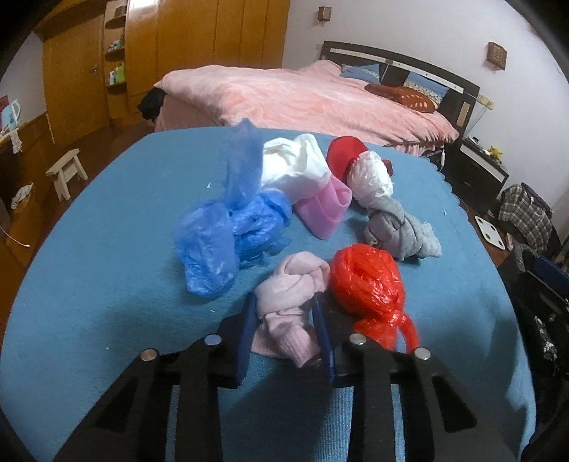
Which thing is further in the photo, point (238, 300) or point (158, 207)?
point (158, 207)

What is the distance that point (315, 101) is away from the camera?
0.527m

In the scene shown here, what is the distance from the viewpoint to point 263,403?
0.095 m

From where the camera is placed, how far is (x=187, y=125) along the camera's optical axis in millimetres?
752

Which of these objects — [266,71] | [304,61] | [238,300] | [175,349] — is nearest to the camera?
[175,349]

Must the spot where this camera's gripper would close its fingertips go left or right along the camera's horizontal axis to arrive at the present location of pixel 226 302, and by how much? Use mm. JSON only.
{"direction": "left", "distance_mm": 38}

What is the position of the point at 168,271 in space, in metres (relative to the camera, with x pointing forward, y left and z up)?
(0.145, 0.086, -0.022)

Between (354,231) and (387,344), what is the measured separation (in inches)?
4.62

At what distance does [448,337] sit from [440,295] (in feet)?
0.134

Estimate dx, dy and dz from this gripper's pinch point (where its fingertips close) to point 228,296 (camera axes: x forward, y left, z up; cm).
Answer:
(0.9, 3.7, -0.1)

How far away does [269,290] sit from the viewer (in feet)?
0.374

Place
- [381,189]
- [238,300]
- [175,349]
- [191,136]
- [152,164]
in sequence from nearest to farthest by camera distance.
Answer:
[175,349], [238,300], [381,189], [152,164], [191,136]

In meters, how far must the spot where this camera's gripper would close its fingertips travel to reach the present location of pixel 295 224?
0.081

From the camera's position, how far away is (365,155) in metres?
0.198

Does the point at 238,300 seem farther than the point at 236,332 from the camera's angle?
Yes

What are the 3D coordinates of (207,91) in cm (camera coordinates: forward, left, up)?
(51.5, 23.3, 45.8)

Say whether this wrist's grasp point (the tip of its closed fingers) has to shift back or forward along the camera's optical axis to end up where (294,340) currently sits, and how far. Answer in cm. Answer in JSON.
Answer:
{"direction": "back", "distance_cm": 3.4}

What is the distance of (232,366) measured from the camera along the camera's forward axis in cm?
6.5

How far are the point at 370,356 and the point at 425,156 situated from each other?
1456 millimetres

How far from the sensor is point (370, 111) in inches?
25.10

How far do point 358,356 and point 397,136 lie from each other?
90.5 centimetres

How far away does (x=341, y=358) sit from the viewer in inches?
2.75

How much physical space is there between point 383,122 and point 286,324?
0.821 meters

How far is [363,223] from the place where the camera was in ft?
0.674

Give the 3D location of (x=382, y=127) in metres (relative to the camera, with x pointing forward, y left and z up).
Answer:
(0.649, -0.353, 0.416)

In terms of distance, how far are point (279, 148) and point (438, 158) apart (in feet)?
5.352
